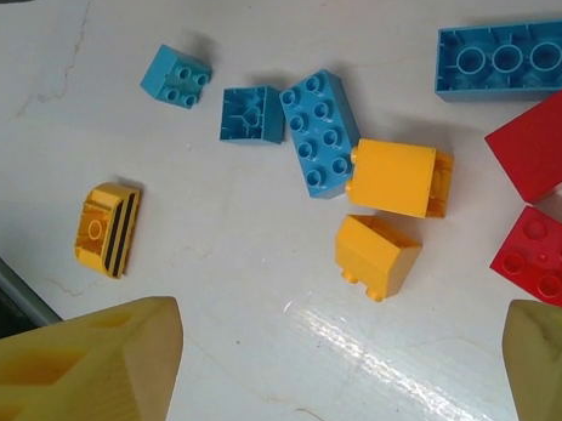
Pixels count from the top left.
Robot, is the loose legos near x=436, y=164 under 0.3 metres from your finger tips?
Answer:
Yes
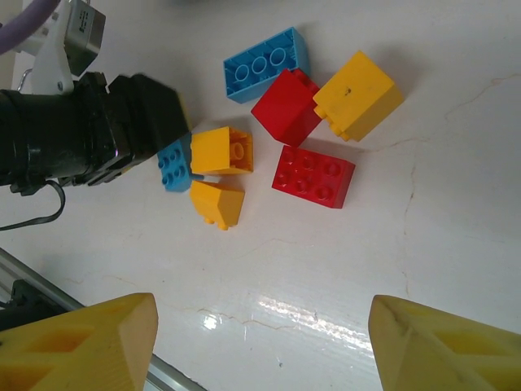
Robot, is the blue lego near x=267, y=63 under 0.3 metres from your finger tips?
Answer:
Yes
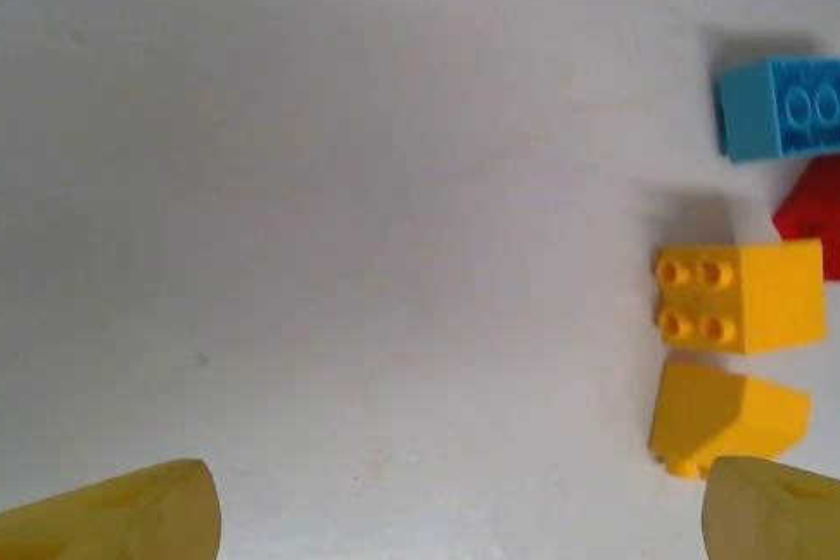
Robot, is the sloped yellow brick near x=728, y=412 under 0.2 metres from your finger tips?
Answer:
Yes
